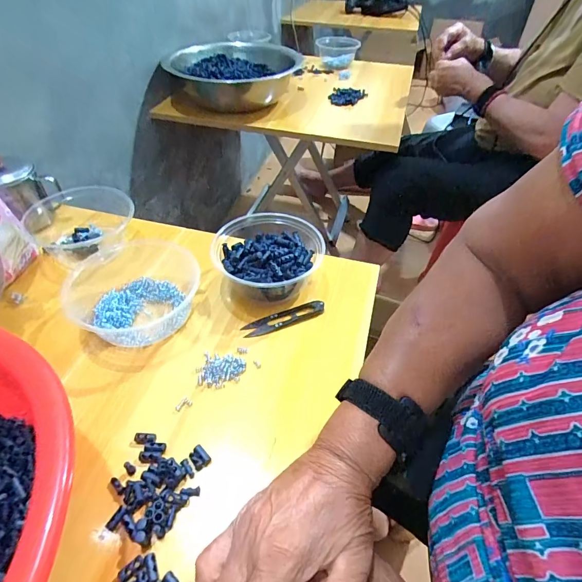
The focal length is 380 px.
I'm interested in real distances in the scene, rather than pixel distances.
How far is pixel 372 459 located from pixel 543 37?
108.1 centimetres

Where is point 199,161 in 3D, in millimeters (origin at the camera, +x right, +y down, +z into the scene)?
(-279, -393, 1142)

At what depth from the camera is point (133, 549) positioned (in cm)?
29.0

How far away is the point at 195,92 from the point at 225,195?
461 millimetres

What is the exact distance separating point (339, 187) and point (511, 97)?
0.712 m

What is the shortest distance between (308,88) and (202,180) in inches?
15.75

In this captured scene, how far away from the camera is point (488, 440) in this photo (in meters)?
0.231

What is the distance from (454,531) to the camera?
0.871ft

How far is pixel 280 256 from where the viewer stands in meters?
0.445

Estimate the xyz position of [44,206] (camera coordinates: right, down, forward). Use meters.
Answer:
(-0.366, -0.125, 0.559)

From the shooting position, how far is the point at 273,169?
1.689 meters

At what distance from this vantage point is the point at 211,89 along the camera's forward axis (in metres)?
0.816

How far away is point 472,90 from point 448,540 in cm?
91.1

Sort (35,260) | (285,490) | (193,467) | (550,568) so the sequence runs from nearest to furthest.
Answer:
(550,568)
(285,490)
(193,467)
(35,260)

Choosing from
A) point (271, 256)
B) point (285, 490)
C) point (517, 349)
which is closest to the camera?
point (517, 349)

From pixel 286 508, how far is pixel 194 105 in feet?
3.049

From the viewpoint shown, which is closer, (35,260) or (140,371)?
(140,371)

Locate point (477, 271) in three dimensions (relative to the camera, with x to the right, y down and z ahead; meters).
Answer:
(0.140, -0.015, 0.282)

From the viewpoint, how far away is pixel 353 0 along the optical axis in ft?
5.595

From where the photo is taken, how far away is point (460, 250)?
297 mm

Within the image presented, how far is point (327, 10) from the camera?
1.669 m

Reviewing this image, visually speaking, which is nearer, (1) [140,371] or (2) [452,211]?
(1) [140,371]

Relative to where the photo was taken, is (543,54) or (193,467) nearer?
(193,467)
